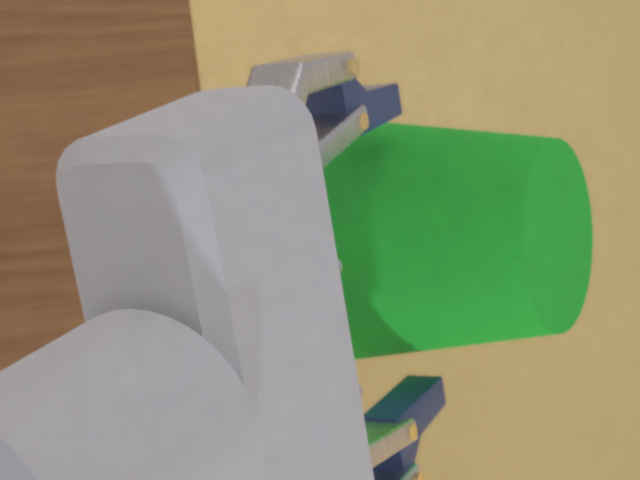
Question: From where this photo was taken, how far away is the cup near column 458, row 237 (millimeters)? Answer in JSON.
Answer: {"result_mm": 410}

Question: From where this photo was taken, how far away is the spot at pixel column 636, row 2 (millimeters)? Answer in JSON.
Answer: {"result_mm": 1352}

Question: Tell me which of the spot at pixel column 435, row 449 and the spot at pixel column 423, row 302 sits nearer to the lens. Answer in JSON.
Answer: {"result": "spot at pixel column 423, row 302"}

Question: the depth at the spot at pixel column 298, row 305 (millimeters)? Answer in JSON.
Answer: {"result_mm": 348}

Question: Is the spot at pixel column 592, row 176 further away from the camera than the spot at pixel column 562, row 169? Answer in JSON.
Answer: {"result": true}

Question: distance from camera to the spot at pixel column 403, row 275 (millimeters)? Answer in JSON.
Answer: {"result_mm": 418}

